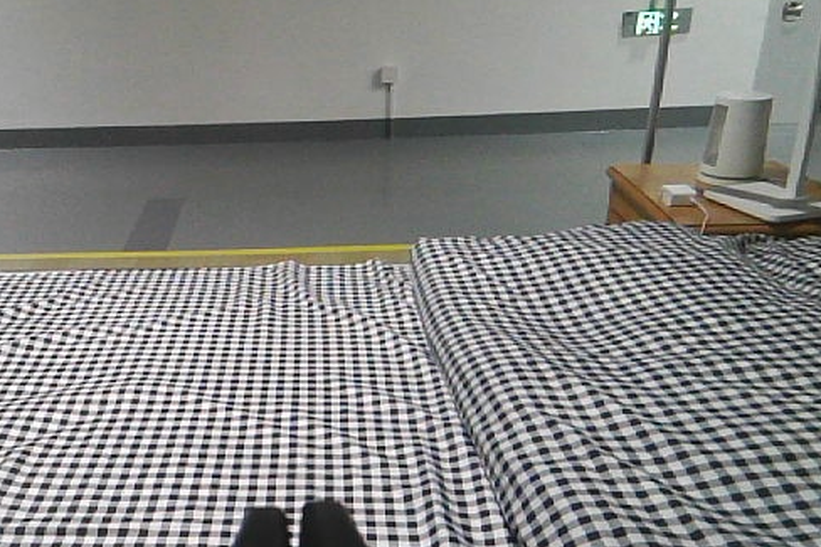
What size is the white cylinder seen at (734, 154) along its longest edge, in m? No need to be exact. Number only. 0.2
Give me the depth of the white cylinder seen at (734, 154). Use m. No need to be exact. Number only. 1.8
